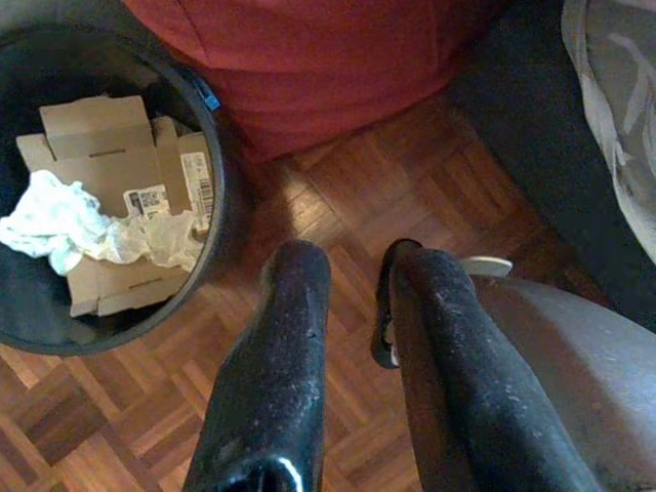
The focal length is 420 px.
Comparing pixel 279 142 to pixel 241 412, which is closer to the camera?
pixel 241 412

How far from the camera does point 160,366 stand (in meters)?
0.661

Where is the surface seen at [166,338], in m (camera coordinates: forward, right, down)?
(0.658, -0.256, 0.143)

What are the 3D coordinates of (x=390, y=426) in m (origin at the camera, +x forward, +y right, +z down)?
(0.639, 0.098, 0.277)

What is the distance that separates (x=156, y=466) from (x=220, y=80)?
61.2cm

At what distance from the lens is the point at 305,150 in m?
0.627

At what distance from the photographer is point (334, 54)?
40.9cm

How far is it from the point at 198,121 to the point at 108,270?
0.237 meters

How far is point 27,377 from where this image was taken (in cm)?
67.7

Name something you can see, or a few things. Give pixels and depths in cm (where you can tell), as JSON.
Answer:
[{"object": "wood parquet floor", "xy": [338, 195], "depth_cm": 63.1}, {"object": "dark round bin", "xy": [210, 205]}]

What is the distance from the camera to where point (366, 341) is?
2.100 feet

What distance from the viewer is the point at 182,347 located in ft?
2.156

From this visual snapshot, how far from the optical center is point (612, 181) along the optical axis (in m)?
0.399

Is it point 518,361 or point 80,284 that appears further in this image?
point 80,284

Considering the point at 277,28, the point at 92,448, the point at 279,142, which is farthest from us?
the point at 92,448

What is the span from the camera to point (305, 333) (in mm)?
65

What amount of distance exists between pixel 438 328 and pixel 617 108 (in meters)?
0.383

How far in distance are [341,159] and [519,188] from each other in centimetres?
26.9
